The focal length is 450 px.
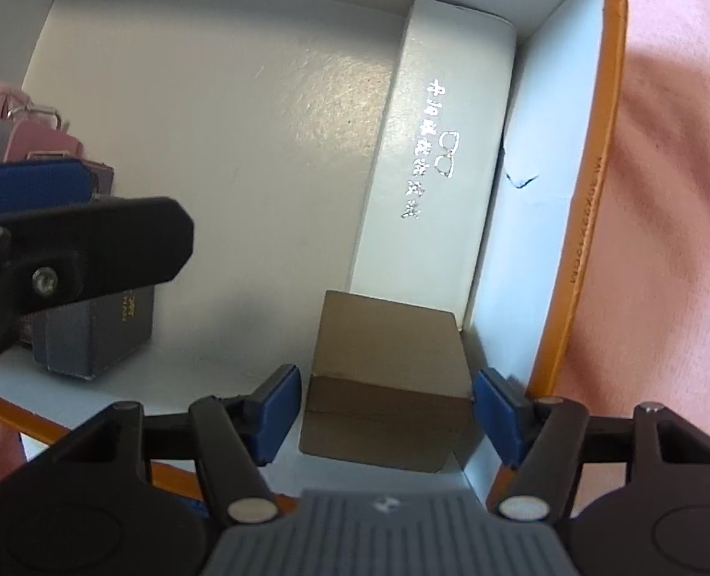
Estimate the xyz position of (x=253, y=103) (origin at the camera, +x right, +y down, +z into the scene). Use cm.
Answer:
(-4.9, -8.7, 20.3)

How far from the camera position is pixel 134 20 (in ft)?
0.640

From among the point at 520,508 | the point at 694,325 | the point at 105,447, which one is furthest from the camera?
the point at 694,325

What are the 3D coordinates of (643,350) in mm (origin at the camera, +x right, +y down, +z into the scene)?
(130, 30, 179)

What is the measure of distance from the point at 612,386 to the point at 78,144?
0.277 metres

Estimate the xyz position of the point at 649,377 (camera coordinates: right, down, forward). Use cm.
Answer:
(13.2, 4.2, 17.5)

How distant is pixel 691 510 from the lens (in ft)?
0.158

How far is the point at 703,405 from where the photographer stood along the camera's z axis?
6.20 inches

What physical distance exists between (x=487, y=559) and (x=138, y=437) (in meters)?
0.062

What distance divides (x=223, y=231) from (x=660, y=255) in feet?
0.678

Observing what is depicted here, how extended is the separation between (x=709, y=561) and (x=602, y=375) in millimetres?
166

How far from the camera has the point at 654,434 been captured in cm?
6.9

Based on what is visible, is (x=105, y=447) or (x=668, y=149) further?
(x=668, y=149)

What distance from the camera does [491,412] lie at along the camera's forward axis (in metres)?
0.111

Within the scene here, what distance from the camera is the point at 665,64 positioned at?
17.2 cm

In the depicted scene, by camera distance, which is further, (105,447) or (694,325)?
(694,325)

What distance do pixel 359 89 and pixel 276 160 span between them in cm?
5.1

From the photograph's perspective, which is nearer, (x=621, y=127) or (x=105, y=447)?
(x=105, y=447)

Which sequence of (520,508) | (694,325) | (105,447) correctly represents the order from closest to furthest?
(520,508) < (105,447) < (694,325)

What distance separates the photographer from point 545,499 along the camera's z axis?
0.058m

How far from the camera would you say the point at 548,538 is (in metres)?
0.049

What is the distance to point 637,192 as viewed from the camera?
7.49 inches

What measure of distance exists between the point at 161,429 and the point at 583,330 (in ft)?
0.608
